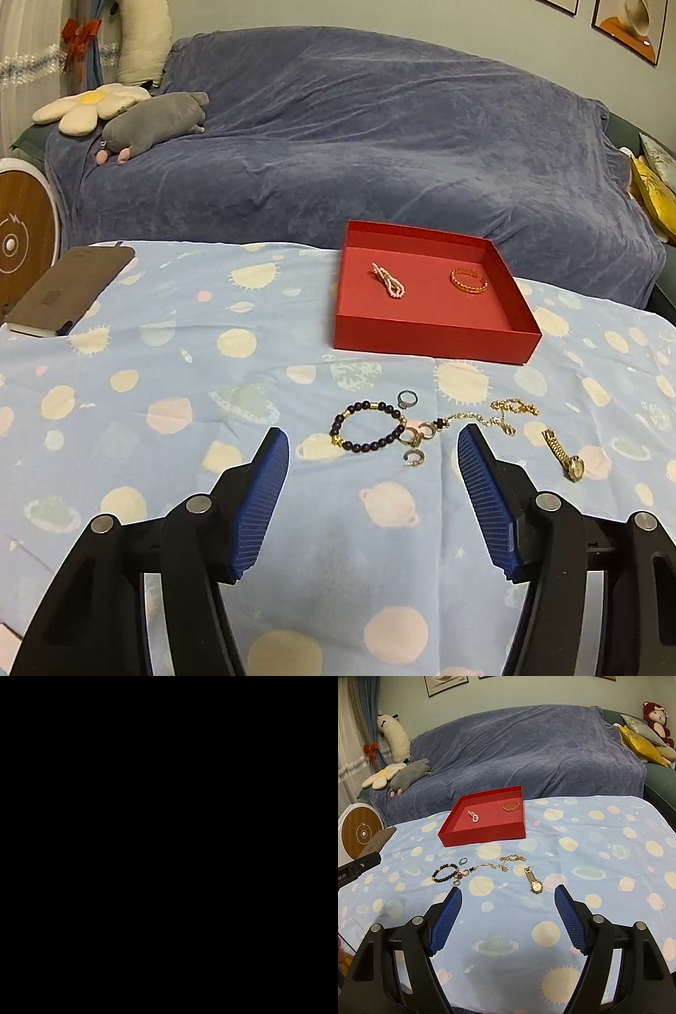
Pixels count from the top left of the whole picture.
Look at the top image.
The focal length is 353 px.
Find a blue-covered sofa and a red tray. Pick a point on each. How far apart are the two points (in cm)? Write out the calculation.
Blue-covered sofa: pixel (351, 147), depth ≈ 101.8 cm
Red tray: pixel (430, 339), depth ≈ 38.2 cm
Difference in the image plane ≈ 65.7 cm
Depth difference = 101.8 − 38.2 = 63.6 cm
Straight-line distance = √(difference in the image plane² + depth difference²) = √(65.7² + 63.6²) = 91.4 cm
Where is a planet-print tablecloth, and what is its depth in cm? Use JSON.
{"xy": [157, 397], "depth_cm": 30.1}
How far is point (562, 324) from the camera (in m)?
0.50
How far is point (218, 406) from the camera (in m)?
0.31
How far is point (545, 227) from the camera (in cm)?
93.0
